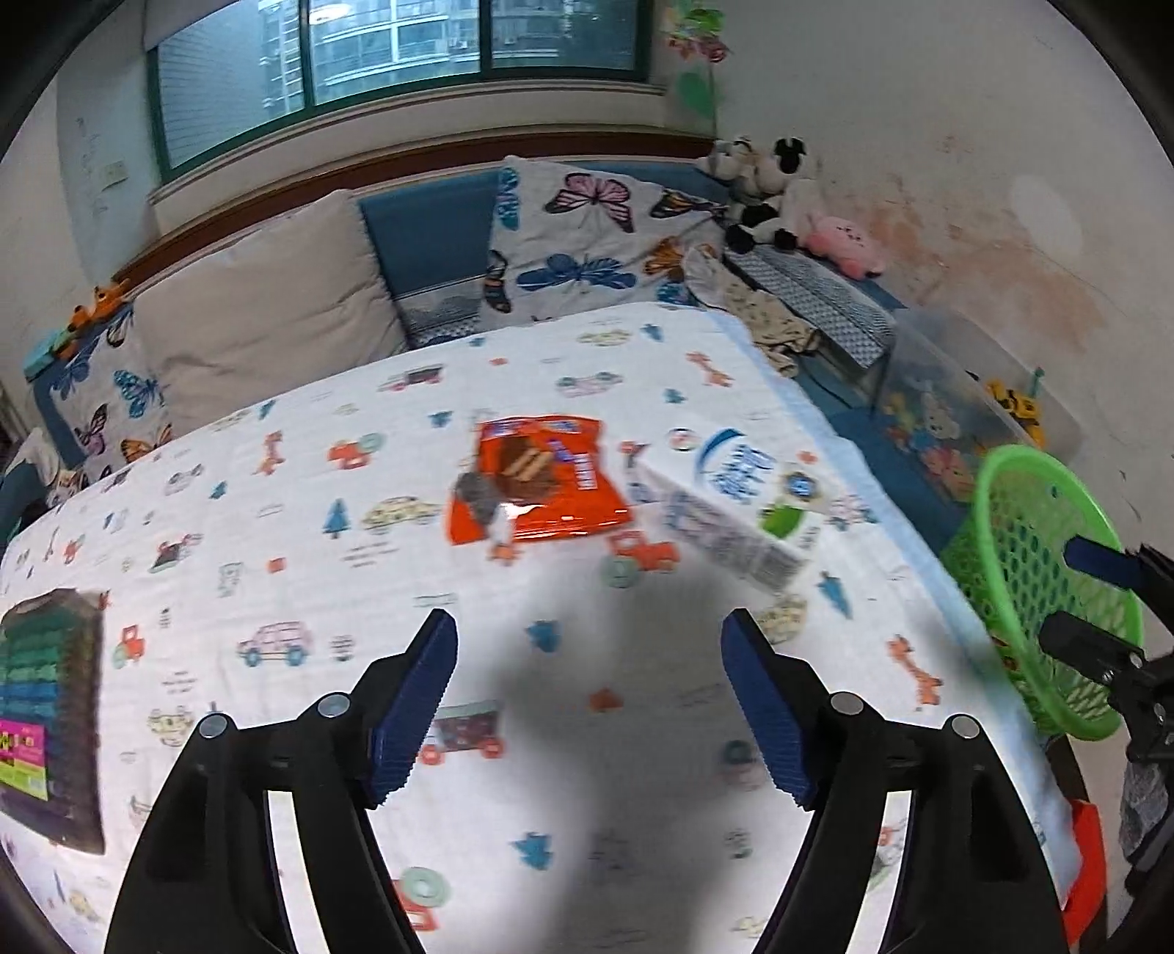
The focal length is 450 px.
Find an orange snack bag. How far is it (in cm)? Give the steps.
Position in the image: (536, 472)
Endpoints: (457, 482), (604, 474)
Span in pixels = sqrt((604 - 457)^2 + (482 - 474)^2) = 147 px
Real span: about 8.3 cm
Depth = focal length * real span / span in pixels = 450 * 8.3 / 147 = 25.4 cm
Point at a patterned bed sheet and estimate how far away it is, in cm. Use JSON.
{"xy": [588, 796], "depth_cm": 16.9}
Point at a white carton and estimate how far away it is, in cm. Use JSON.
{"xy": [727, 492], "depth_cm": 22.7}
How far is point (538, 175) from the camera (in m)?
0.825
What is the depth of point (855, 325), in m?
0.804
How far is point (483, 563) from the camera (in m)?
0.246
